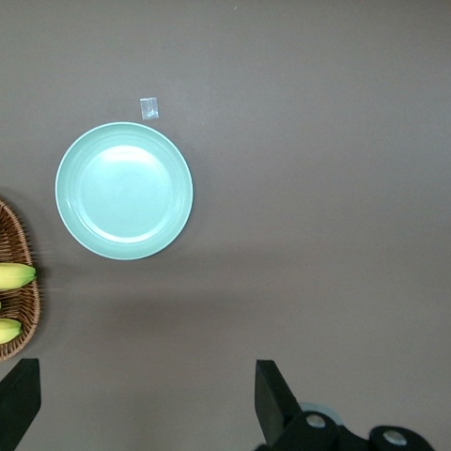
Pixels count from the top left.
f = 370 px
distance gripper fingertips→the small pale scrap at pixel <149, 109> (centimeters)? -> 44 cm.
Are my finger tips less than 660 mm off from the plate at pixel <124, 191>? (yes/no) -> Yes.
